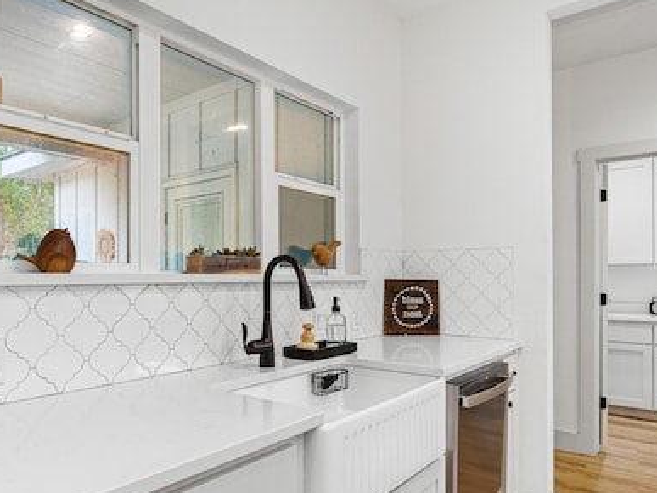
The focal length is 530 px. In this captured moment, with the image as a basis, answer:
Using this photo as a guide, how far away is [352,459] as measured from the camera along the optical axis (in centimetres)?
128

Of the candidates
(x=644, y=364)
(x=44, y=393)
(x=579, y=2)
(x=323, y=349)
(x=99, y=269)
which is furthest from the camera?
(x=644, y=364)

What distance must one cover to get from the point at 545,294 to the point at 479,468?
0.98 meters

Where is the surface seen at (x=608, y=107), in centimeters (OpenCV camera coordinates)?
(191, -94, 399)

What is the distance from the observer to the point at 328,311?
2.51 metres

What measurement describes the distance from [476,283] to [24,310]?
2.21 m

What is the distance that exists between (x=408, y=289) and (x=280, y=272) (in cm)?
90

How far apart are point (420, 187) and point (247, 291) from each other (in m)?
1.44

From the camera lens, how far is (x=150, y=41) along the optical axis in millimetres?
1810

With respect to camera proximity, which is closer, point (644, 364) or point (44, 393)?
point (44, 393)

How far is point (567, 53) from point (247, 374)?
339 centimetres

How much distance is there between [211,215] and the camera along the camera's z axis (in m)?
2.08

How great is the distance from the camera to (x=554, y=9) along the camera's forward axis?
2744mm

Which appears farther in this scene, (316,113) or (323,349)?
(316,113)

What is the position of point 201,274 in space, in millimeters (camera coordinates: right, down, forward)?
(-457, 101, 1853)

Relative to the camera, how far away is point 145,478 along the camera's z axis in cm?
78

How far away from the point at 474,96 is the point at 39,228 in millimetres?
2302

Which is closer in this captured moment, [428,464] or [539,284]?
[428,464]

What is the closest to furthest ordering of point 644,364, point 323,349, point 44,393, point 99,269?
1. point 44,393
2. point 99,269
3. point 323,349
4. point 644,364

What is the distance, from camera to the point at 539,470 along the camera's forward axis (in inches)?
103

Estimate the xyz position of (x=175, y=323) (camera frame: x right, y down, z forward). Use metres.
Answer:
(-0.52, 0.26, 1.72)

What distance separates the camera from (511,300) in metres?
2.76

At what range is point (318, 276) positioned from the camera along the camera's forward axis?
252 centimetres
